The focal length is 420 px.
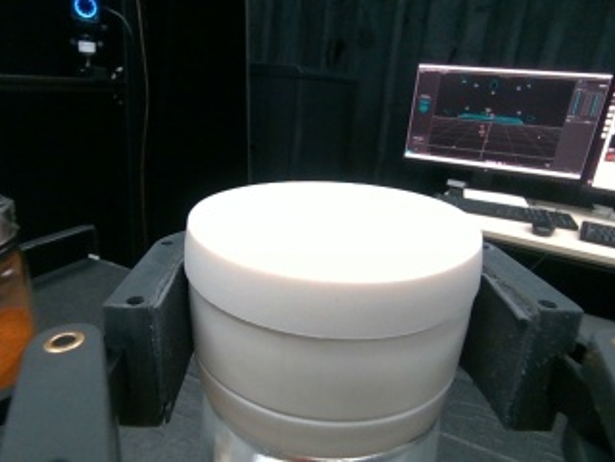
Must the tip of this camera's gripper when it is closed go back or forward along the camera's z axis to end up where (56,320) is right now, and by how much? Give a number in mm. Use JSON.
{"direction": "forward", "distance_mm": 175}

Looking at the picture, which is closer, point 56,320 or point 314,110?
point 56,320

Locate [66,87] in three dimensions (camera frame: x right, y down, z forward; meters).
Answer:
(-0.661, -0.392, 1.100)

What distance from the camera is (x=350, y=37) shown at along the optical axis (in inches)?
83.32

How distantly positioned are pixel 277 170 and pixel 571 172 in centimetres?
111.2

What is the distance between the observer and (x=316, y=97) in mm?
1627

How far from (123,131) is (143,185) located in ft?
0.638

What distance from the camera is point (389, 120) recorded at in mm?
2123

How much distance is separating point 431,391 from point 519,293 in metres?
0.024

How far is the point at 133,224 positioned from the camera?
1.357 m

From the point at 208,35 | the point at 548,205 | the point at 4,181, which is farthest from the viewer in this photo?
the point at 548,205

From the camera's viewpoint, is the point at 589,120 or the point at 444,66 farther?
the point at 444,66

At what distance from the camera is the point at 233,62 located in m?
1.181

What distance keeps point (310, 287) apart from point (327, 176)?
1.944 m

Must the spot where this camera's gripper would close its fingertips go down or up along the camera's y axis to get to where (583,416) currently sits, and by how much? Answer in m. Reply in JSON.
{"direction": "down", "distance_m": 0.020}

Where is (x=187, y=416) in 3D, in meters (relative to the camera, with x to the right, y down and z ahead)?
(-0.063, 0.097, 0.214)

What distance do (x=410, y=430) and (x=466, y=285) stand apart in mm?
28

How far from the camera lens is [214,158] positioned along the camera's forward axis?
4.250ft

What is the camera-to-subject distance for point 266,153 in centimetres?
159.6

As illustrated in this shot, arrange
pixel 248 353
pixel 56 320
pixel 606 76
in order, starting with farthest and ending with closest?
pixel 606 76 → pixel 56 320 → pixel 248 353

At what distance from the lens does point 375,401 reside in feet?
0.223

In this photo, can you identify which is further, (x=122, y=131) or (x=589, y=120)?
(x=589, y=120)

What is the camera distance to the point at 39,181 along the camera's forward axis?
1.091 meters

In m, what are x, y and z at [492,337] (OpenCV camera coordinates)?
(0.035, 0.020, 0.080)

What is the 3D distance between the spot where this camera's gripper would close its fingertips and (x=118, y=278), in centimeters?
29.1

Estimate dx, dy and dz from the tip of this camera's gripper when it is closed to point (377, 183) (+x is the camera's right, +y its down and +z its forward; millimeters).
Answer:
(362, -257, 2117)
